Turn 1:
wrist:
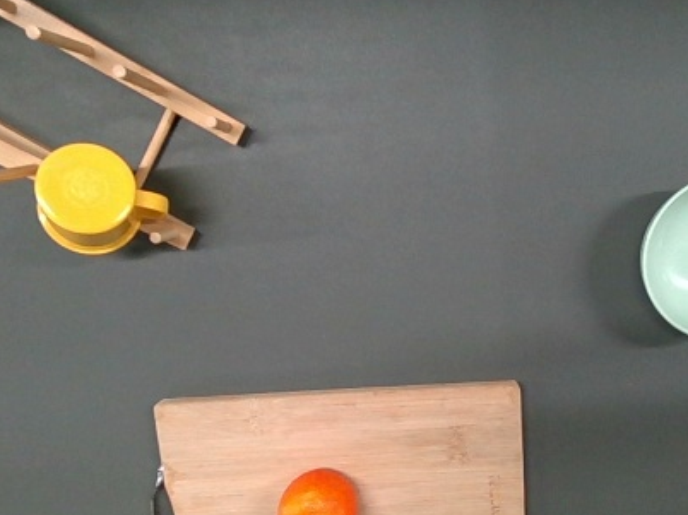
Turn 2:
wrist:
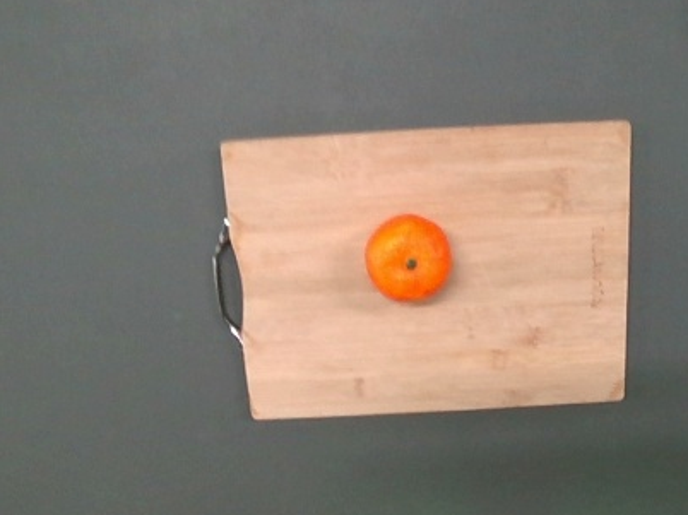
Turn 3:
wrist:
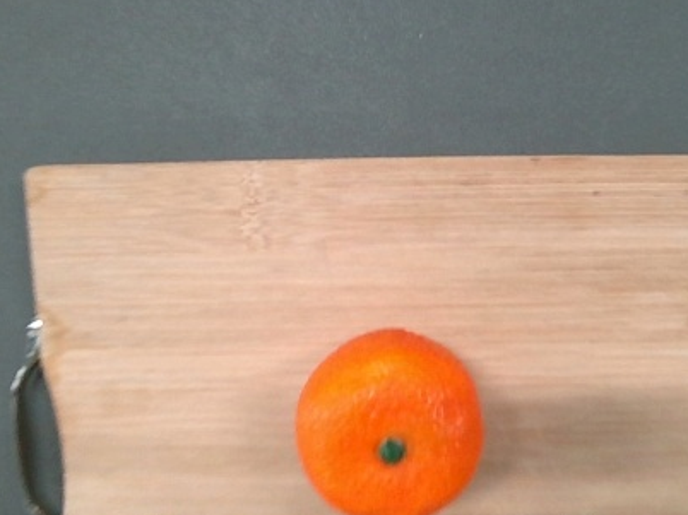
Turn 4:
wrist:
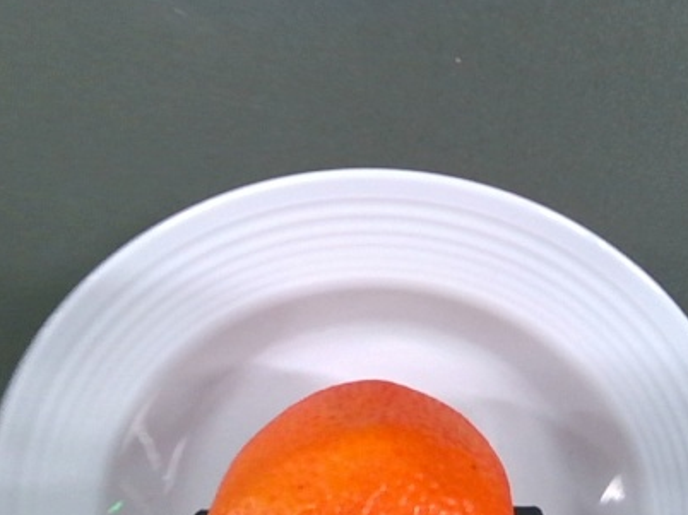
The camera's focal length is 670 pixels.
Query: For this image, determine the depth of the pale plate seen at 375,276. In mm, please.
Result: about 187mm
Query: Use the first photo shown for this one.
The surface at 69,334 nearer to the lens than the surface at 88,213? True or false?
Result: false
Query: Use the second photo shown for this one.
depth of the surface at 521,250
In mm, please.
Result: about 542mm
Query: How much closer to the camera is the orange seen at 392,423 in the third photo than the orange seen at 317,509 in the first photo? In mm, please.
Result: 329mm
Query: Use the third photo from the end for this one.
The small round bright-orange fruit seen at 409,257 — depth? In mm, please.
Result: about 496mm
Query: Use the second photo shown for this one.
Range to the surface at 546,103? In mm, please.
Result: about 537mm
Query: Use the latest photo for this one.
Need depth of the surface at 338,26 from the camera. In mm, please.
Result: about 199mm
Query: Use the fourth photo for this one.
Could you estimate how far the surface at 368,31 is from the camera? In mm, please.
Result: about 198mm
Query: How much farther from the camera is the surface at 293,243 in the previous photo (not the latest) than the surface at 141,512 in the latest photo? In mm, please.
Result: 63mm
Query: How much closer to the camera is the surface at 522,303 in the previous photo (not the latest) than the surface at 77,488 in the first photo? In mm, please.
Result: 381mm
